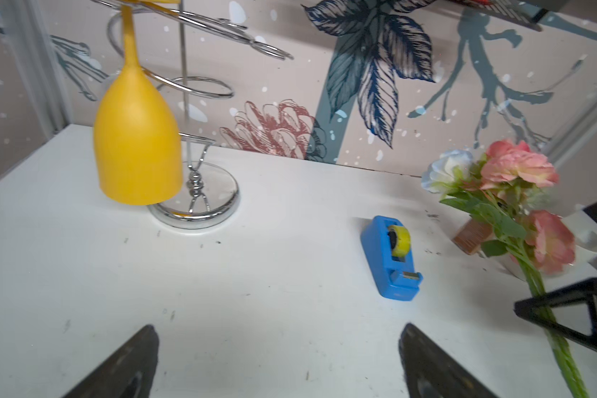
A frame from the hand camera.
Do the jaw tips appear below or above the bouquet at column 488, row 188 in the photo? below
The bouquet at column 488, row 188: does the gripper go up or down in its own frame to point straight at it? down
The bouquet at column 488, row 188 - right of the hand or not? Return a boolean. true
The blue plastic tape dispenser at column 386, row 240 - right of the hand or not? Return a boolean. true
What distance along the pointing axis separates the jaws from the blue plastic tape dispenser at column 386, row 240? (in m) around 0.241 m
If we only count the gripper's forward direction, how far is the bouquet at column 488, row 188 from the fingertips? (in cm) around 22.8 cm
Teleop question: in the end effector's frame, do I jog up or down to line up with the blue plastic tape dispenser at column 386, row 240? down
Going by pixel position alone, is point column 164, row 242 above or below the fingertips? above
